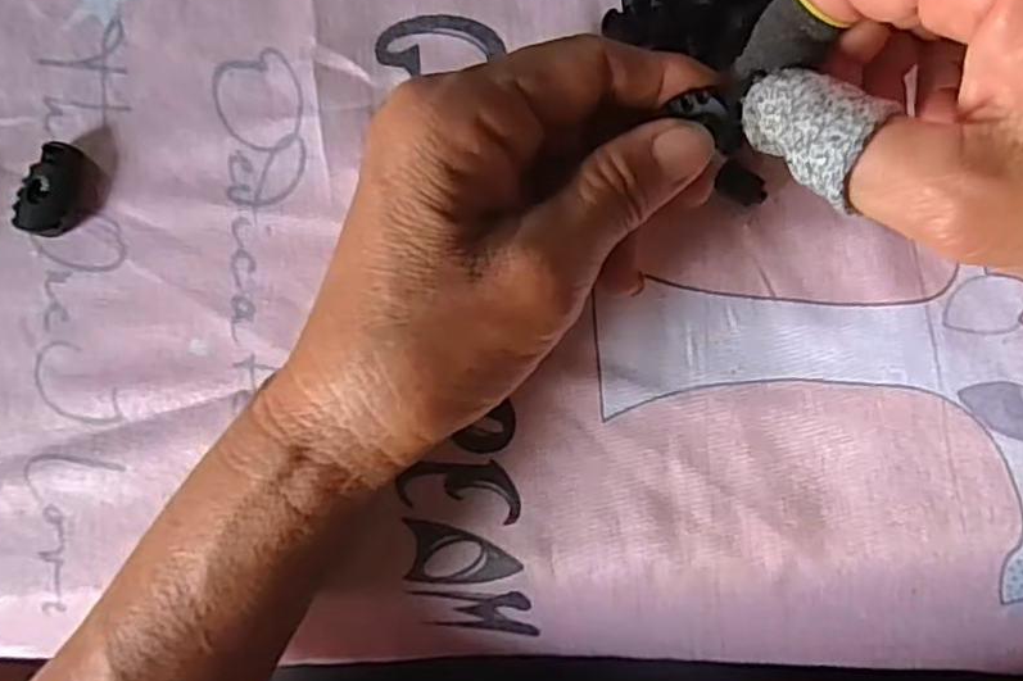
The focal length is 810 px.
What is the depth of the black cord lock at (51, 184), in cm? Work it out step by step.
Opposite edges: (51, 141), (51, 238)
True size: about 3.0 cm
Size in pixels = 238 - 141 = 97 px
Depth = focal length * true size / size in pixels = 810 * 3.0 / 97 = 25.1 cm
